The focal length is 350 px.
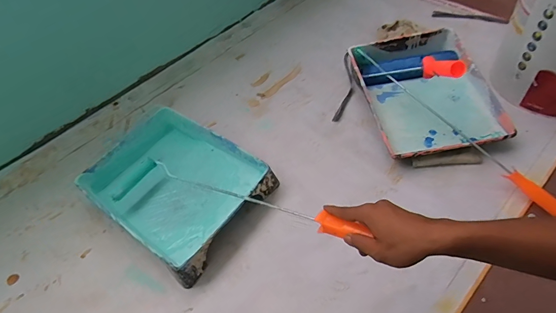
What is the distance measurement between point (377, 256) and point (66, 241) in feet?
2.060

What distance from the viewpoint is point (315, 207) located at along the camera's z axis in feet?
2.385

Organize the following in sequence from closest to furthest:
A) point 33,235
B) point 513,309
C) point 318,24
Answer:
point 513,309, point 33,235, point 318,24

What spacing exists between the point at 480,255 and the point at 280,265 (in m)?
0.359

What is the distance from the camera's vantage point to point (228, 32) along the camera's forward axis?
107.8cm

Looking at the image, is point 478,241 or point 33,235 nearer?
point 478,241

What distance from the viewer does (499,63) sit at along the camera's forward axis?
2.490 feet

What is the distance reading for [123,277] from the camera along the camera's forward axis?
2.185ft

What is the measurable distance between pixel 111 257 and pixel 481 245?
63.5 centimetres

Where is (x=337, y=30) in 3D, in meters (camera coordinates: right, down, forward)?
(0.171, -0.362, 1.018)

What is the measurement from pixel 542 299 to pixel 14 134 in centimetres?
111.3

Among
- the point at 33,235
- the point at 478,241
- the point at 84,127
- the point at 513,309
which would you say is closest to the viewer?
the point at 478,241

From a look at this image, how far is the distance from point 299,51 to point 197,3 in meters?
0.596

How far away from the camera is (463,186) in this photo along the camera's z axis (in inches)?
27.22

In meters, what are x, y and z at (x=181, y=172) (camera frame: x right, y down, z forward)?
(-0.209, 0.035, 0.766)

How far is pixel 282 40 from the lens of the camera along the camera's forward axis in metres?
1.017

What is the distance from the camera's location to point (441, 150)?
0.706 meters

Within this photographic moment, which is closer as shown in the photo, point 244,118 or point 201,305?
point 201,305

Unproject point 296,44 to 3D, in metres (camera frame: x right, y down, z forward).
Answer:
(0.051, -0.318, 1.006)

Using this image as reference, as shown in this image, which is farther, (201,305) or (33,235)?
(33,235)

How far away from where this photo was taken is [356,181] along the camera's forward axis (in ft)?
2.433

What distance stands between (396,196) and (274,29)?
61.2 cm

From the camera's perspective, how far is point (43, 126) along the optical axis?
0.889 metres
